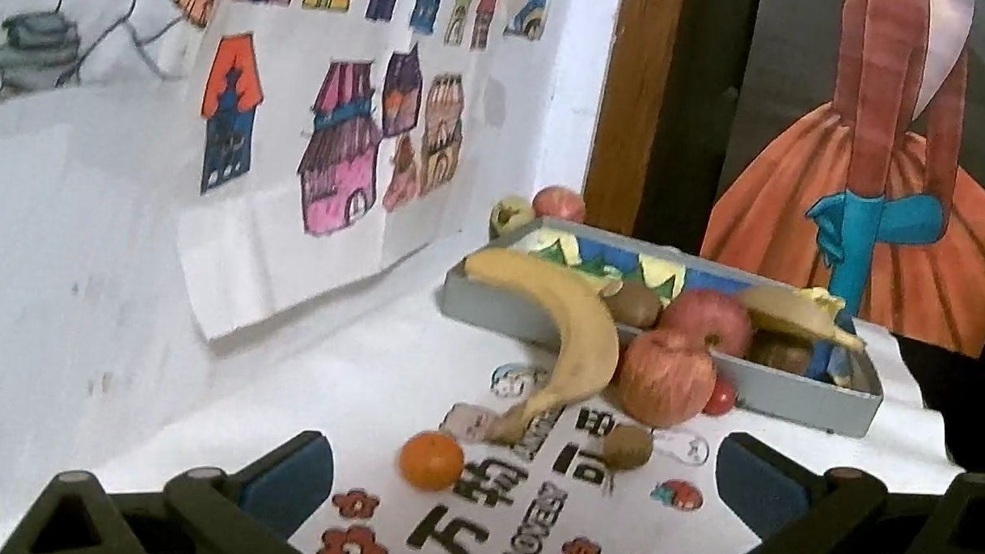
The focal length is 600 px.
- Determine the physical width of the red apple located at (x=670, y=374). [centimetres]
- Approximately 6.2 centimetres.
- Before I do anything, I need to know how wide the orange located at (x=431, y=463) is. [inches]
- Around 1.3 inches, I'd say.
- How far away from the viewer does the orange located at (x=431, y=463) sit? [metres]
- 0.276 metres from the camera.
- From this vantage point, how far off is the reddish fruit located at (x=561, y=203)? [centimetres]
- It's 72.2 centimetres away.
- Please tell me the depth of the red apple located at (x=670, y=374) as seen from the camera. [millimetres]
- 352 millimetres.
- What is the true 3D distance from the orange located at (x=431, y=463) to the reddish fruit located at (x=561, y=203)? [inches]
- They're about 19.4 inches apart.
